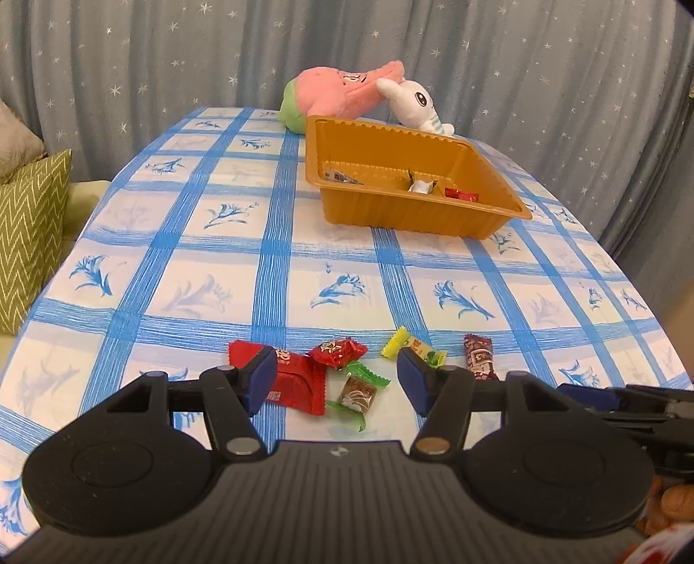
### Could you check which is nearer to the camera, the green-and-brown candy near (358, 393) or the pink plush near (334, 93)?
the green-and-brown candy

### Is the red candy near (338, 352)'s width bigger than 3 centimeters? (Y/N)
N

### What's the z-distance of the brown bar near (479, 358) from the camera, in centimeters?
22.9 centimeters

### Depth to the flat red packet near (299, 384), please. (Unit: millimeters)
185 millimeters

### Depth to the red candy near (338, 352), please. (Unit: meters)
0.209 meters

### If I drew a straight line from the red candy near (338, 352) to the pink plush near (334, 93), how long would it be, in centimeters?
45.7 centimeters

